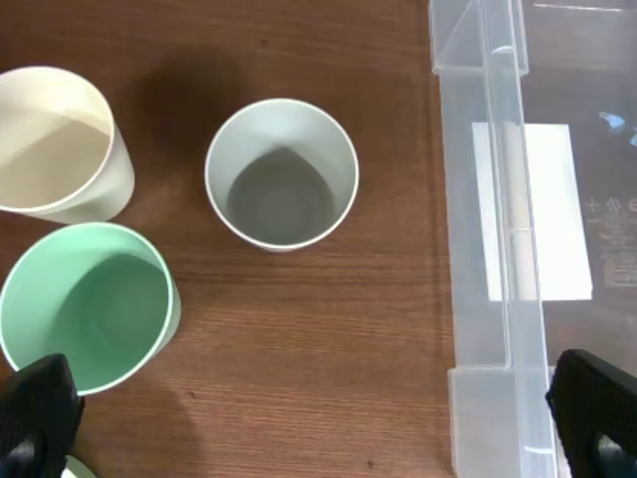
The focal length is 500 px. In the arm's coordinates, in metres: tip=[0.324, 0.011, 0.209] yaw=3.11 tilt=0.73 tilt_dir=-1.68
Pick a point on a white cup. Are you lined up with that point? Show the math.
White cup: at (282, 163)
Going straight down, the gripper lands at: (291, 354)
Offset right in the picture ≈ -0.010 m
Offset up in the picture ≈ 0.119 m
Picture right, in the arm's axes = (cos(yaw), sin(yaw)) = (cos(3.11), sin(3.11)) = (-1.000, 0.032)
Picture up, in the arm's axes = (-sin(yaw), cos(yaw)) = (-0.032, -1.000)
Move = offset right × picture right + offset up × picture up = -0.010 × (-1.000, 0.032) + 0.119 × (-0.032, -1.000) = (0.006, -0.119) m
New position = tip + move = (0.324, 0.011) + (0.006, -0.119) = (0.330, -0.108) m
Length of the move = √(0.006² + (-0.119)²) = 0.119 m
Lined up (within 0.02 m)? 0.119 ≥ 0.02, so no
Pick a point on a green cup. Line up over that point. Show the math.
Green cup: at (89, 301)
Going straight down, the gripper lands at: (291, 354)
Offset right in the picture ≈ -0.122 m
Offset up in the picture ≈ 0.029 m
Picture right, in the arm's axes = (cos(yaw), sin(yaw)) = (cos(3.11), sin(3.11)) = (-1.000, 0.032)
Picture up, in the arm's axes = (-sin(yaw), cos(yaw)) = (-0.032, -1.000)
Move = offset right × picture right + offset up × picture up = -0.122 × (-1.000, 0.032) + 0.029 × (-0.032, -1.000) = (0.121, -0.033) m
New position = tip + move = (0.324, 0.011) + (0.121, -0.033) = (0.445, -0.022) m
Length of the move = √(0.121² + (-0.033)²) = 0.125 m
Lined up to begin with (within 0.02 m)? 0.125 ≥ 0.02, so no
